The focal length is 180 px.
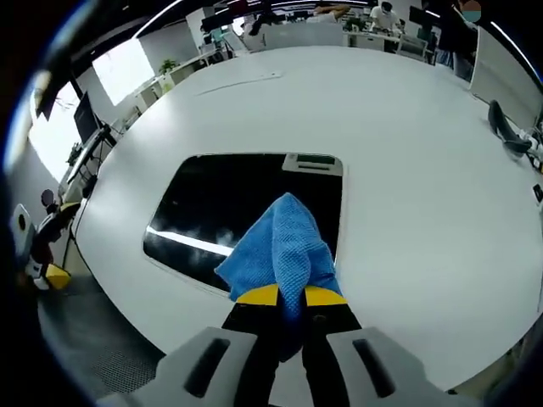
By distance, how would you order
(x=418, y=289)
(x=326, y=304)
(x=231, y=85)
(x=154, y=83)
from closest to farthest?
(x=326, y=304) → (x=418, y=289) → (x=231, y=85) → (x=154, y=83)

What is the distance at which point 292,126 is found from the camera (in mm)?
245

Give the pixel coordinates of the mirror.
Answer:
(229, 212)

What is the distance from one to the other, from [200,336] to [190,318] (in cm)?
11.4

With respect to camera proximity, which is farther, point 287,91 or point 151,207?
point 287,91

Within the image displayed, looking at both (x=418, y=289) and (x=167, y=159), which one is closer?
(x=418, y=289)

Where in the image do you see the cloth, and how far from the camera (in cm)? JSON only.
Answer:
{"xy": [280, 246], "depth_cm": 11.2}

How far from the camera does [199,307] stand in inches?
5.44

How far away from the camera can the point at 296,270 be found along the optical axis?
0.333 feet

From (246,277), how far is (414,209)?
0.174 metres

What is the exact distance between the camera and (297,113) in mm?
266

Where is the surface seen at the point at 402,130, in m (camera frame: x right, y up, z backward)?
(0.187, 0.118, -0.210)

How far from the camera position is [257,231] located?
0.440 ft

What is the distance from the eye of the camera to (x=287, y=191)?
7.04 inches

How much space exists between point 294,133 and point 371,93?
218 mm

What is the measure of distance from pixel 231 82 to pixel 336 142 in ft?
1.450

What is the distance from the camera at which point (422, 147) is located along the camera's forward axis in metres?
0.187

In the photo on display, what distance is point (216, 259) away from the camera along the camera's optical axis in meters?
0.155

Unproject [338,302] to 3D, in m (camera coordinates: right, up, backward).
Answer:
(0.030, -0.051, -0.082)
